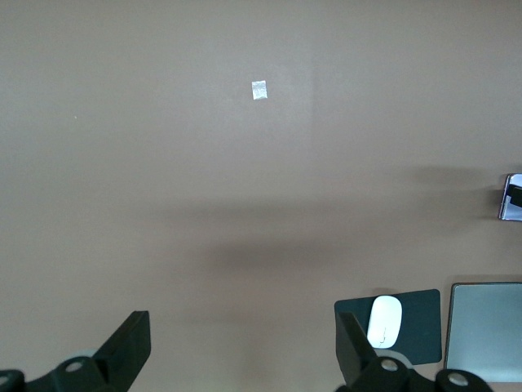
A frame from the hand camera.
Input: If the image were flipped top to bottom before planning, on which side, left or right, would the silver laptop appear?
Output: right
Input: Relative to the silver laptop, is the camera's pointing error a rightward one?
Output: no
Input: Should a person facing the camera turn right to look at the white mouse?
Output: no
